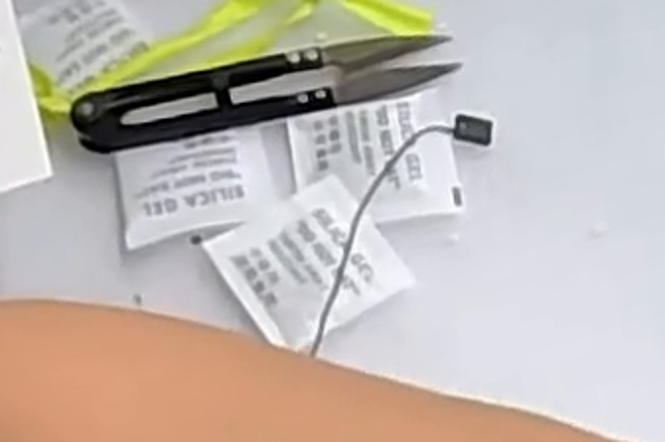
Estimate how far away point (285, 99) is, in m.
0.35
